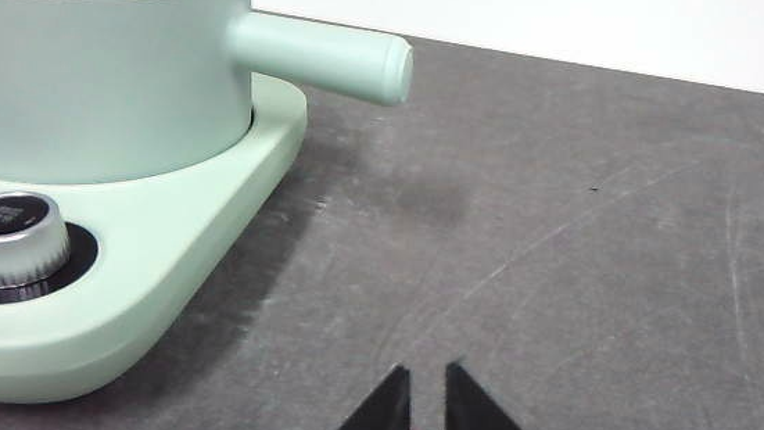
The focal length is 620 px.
gripper advance to level with the steamer at <103, 74> - 6.1 inches
the steamer at <103, 74> lateral offset from the gripper axis - left 5.1 inches
Vertical fingertip aim correction toward the steamer at <103, 74> (wrist cam) - up
